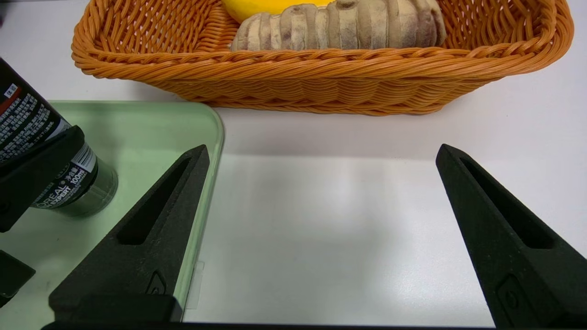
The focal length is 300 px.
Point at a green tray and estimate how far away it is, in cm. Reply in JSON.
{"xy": [141, 133], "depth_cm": 26.1}
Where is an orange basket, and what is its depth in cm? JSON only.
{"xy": [152, 41], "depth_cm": 24.3}
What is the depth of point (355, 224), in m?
0.212
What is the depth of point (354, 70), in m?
0.159
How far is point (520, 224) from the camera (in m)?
0.080
